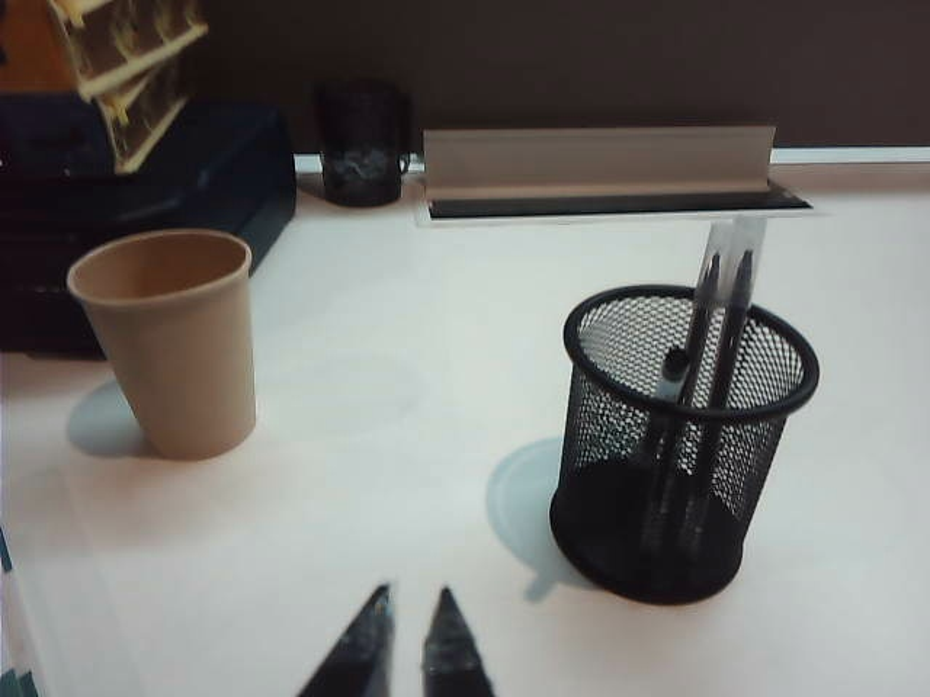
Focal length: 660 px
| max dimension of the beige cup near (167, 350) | 11.0 cm |
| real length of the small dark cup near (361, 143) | 11.9 cm |
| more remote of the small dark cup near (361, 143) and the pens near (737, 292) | the small dark cup |
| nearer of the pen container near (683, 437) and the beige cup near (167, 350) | the pen container |
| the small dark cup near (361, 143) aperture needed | 8.0 cm |
